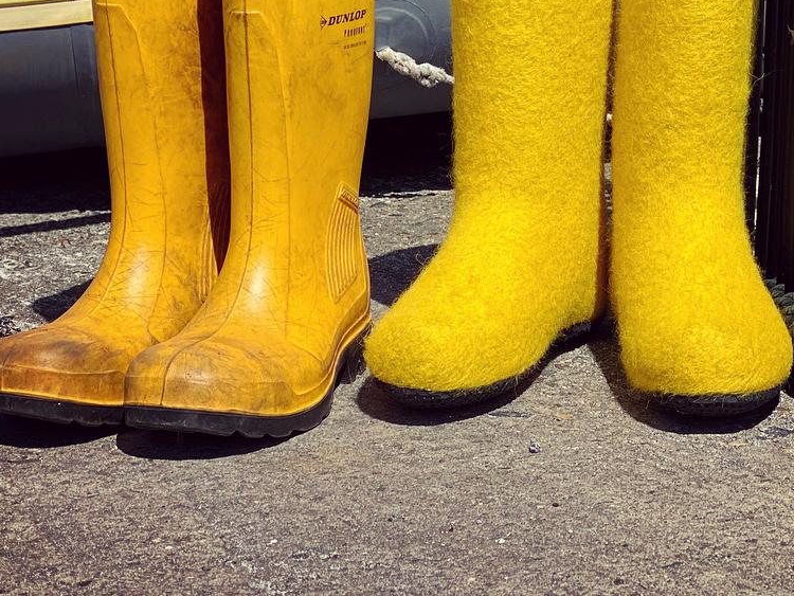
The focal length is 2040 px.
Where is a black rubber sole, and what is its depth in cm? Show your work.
Pixel: (246, 419)
Edge pixels: (133, 428), (362, 368)
Size in pixels = sqrt((362 - 133)**2 + (428 - 368)**2) = 237 px
Physical size ~ 14.5 cm
Distance = focal length * physical size / size in pixels = 2040 * 14.5 / 237 = 124.8 cm
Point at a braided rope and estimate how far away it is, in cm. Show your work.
Pixel: (415, 69)
Edge pixels: (376, 52), (454, 84)
Size in pixels = sqrt((454 - 376)**2 + (84 - 52)**2) = 84 px
Physical size ~ 6.8 cm
Distance = focal length * physical size / size in pixels = 2040 * 6.8 / 84 = 165.1 cm
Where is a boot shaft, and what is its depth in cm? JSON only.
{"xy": [301, 72], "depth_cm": 134.2}
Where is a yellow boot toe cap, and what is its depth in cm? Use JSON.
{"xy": [56, 365], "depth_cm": 128.0}
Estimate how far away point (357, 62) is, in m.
1.391
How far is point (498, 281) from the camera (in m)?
1.334
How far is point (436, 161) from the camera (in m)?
1.872
